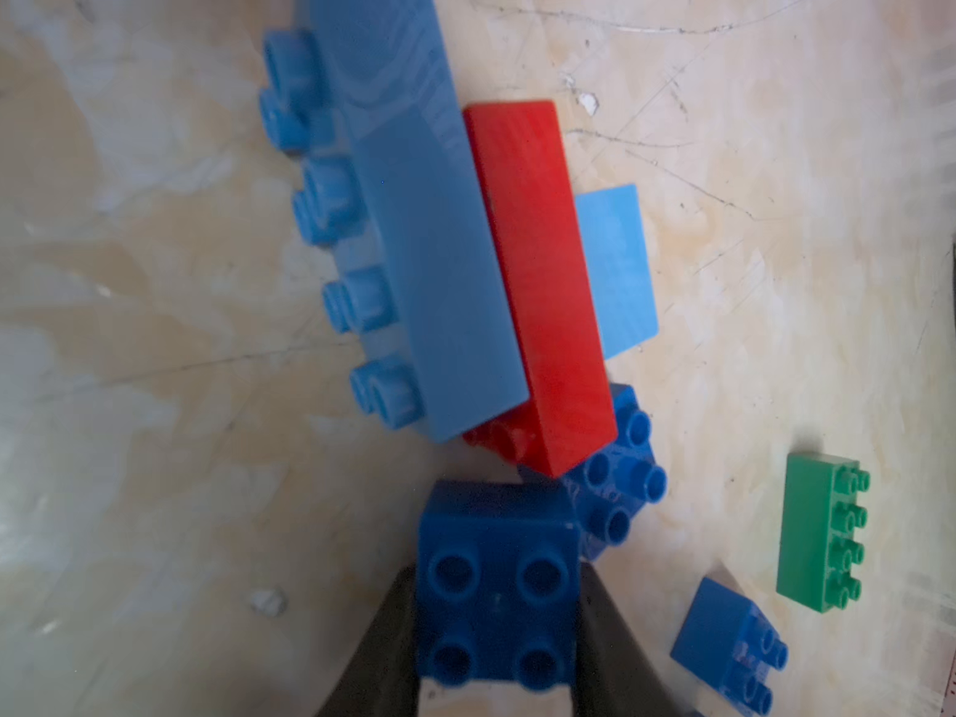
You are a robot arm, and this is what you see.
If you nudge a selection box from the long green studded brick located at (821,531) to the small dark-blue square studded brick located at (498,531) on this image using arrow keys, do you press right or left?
left
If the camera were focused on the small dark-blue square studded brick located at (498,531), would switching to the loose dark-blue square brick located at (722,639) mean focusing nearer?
no
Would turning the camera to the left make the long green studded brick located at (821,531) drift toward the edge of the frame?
yes
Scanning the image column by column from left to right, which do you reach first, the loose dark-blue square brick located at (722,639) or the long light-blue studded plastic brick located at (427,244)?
the long light-blue studded plastic brick
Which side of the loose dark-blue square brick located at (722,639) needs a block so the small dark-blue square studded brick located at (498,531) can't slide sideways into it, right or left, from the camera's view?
left
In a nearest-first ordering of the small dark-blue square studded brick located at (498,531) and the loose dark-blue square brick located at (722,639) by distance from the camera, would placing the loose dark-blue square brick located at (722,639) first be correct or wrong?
wrong
